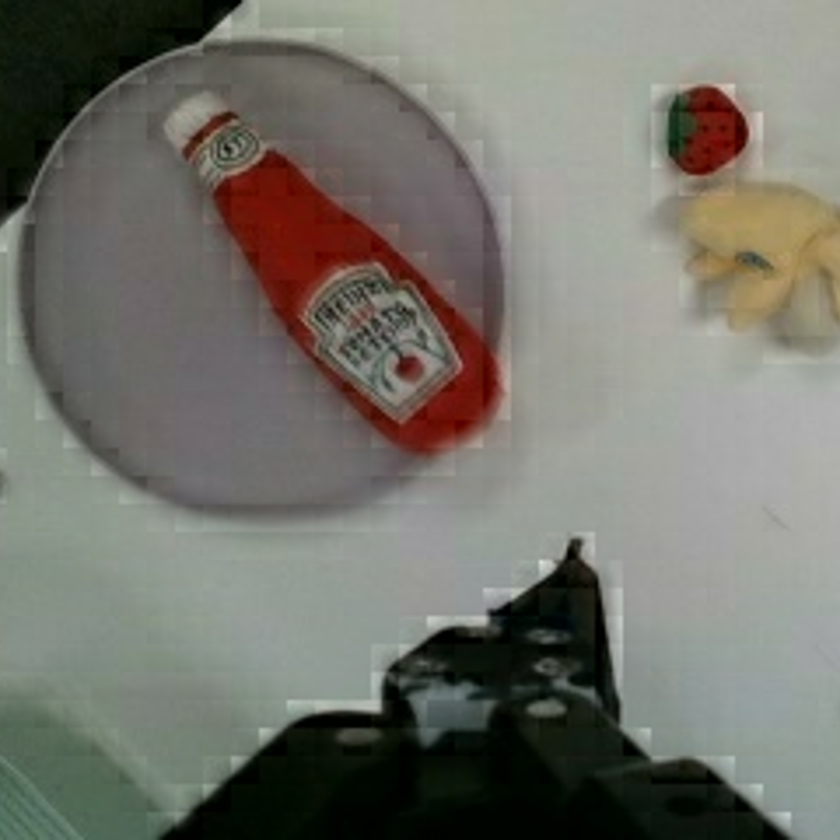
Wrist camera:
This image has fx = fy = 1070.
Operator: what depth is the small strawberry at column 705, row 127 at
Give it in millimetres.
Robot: 543 mm.
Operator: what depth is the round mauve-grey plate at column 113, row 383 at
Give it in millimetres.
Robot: 538 mm.
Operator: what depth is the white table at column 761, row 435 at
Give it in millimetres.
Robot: 560 mm.
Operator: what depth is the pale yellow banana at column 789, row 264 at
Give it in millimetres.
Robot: 540 mm.
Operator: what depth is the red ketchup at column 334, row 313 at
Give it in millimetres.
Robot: 492 mm.
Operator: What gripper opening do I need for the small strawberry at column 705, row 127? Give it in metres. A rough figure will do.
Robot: 0.04 m.
